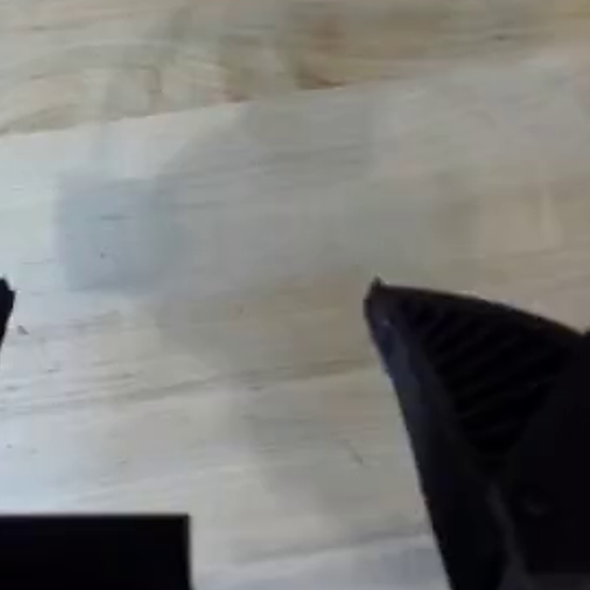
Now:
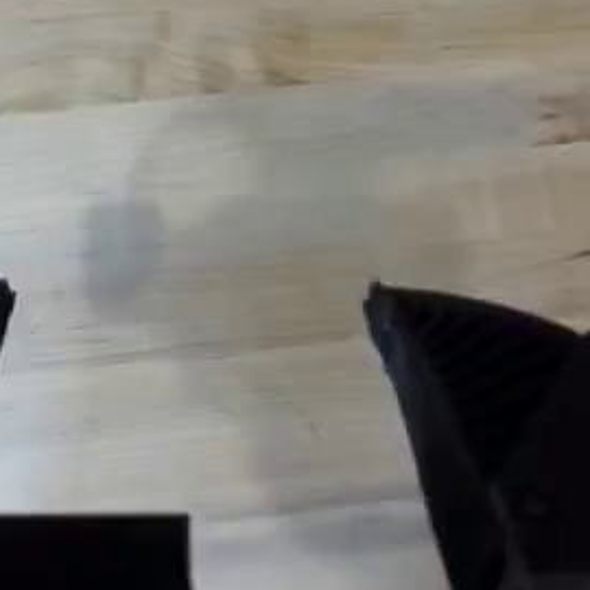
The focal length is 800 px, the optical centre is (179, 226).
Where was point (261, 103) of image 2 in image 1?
[292, 110]
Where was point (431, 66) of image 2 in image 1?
[481, 60]
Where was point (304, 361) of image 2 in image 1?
[348, 388]
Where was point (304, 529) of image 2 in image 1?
[353, 562]
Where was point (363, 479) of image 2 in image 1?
[414, 508]
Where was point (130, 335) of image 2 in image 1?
[158, 368]
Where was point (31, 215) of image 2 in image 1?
[44, 244]
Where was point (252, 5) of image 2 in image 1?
out of view
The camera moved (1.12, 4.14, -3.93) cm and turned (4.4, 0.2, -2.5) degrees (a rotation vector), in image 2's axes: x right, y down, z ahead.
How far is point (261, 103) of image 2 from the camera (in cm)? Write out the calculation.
Match in image 1: (292, 110)
Lens distortion: small
Without the rotation = (292, 110) rotated by (-4.4, -0.2, 2.5) degrees = (292, 177)
Disparity in y = 177 - 103 = 74 px
Pixels from centre = 177 - 226 = -49 px
Depth = (focal length * move down - pixels from centre * move ahead) / disparity = (800 * 4.14 - (-49) * (-3.93)) / 74 = (3312 - 192.57) / 74 = 3119.43 / 74 = 42.2 cm
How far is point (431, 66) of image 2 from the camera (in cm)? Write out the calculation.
Match in image 1: (481, 60)
Lens distortion: small
Without the rotation = (481, 60) rotated by (-4.4, -0.2, 2.5) degrees = (480, 136)
Disparity in y = 136 - 66 = 70 px
Pixels from centre = 136 - 226 = -90 px
Depth = (focal length * move down - pixels from centre * move ahead) / disparity = (800 * 4.14 - (-90) * (-3.93)) / 70 = (3312 - 353.7) / 70 = 2958.3 / 70 = 42.3 cm
